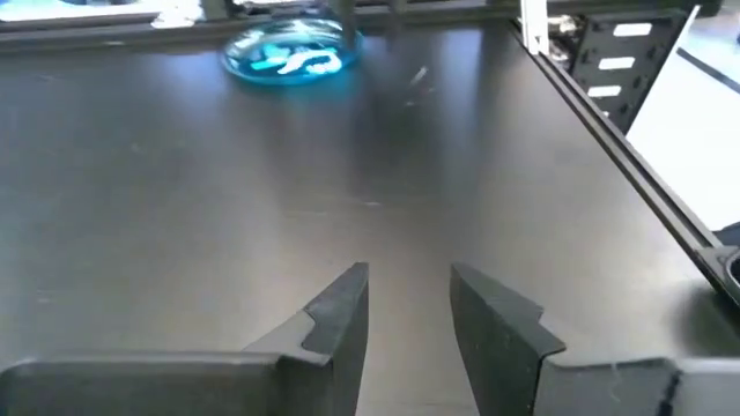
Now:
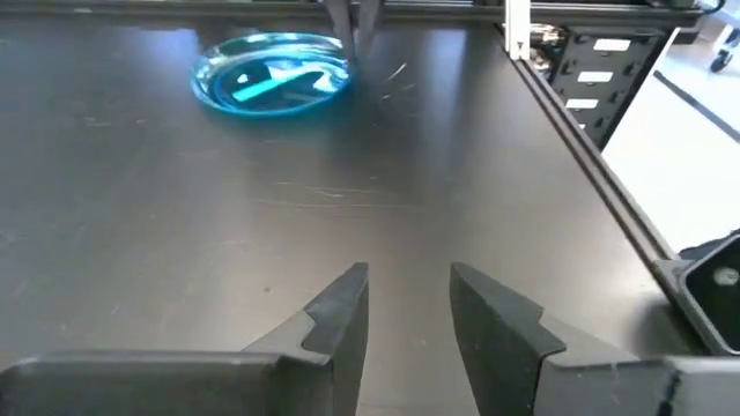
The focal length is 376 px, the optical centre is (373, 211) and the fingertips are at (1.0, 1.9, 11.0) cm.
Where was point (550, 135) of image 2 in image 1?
[577, 128]
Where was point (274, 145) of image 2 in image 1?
[302, 150]
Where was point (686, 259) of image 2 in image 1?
[729, 245]
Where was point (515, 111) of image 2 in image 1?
[537, 106]
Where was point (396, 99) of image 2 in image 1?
[418, 105]
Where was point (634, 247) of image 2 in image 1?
[674, 237]
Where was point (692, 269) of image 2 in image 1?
[736, 257]
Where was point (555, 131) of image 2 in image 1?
[581, 123]
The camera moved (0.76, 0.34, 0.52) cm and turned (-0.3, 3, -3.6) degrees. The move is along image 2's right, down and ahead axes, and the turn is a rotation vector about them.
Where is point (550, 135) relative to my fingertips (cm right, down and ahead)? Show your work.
Match in image 1: (577, 128)
Lens distortion: small
With the camera's turn undone = (577, 128) rotated by (0.3, -3, 3.6) degrees = (557, 140)
Shift in x = 557 - 550 = 7 px, too small to triangulate
Depth ≈ 30.0 cm
Right of the camera ≈ 14.3 cm
Down from the camera ≈ -6.1 cm
Offset = (right, down, depth) - fingertips = (14.3, -6.1, 30.0) - (1.0, 1.9, 11.0) = (13.3, -8.0, 19.0) cm
If I closed now, would that point be between the fingertips? no
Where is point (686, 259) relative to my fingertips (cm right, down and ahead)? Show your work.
Match in image 1: (729, 245)
Lens distortion: small
With the camera's turn undone = (729, 245) rotated by (0.3, -3, 3.6) degrees = (691, 262)
Shift in x = 691 - 686 = 5 px, too small to triangulate
Depth ≈ 21.9 cm
Right of the camera ≈ 18.5 cm
Down from the camera ≈ 2.8 cm
Offset = (right, down, depth) - fingertips = (18.5, 2.8, 21.9) - (1.0, 1.9, 11.0) = (17.5, 0.9, 10.9) cm
If I closed now, would that point be between the fingertips? no
